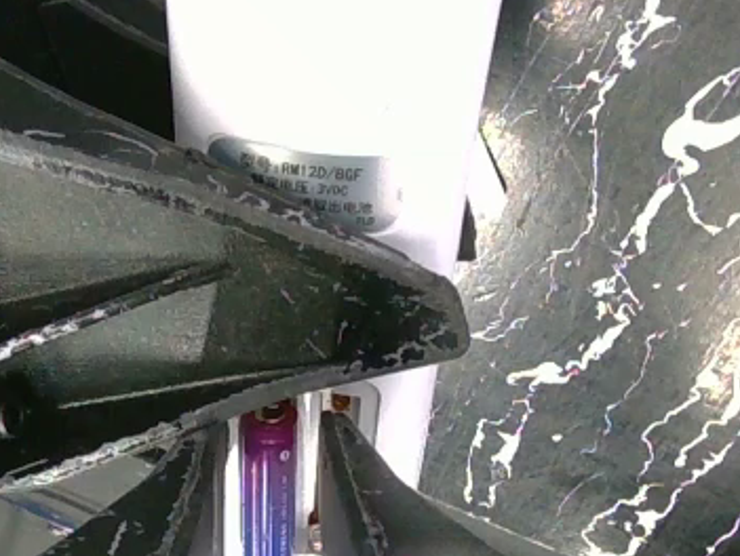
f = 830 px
Ranking the point at 523,319 and the point at 268,192 by distance from the camera, which comes out farther? Reply in plain English. Of the point at 523,319 and the point at 268,192, the one farther from the camera is the point at 523,319.
Compared with the point at 91,434, is the point at 595,276 closer to the camera? Yes or no? no
Work out whether the point at 3,295 or the point at 675,106 is the more distant one. Reply in plain English. Of the point at 3,295 and the point at 675,106, the one farther from the camera is the point at 675,106.
What distance separates the point at 576,399 from the camera? Reply in plain English. The range from the camera to the point at 576,399 is 13.0 inches.
how far away is the point at 675,106 from the point at 3,295
Reply in plain English. As the crow flies, the point at 3,295 to the point at 675,106 is 9.0 inches.
For the log: distance between the point at 91,434 and the point at 268,192? Reply in plain English. The point at 91,434 and the point at 268,192 are 1.9 inches apart.
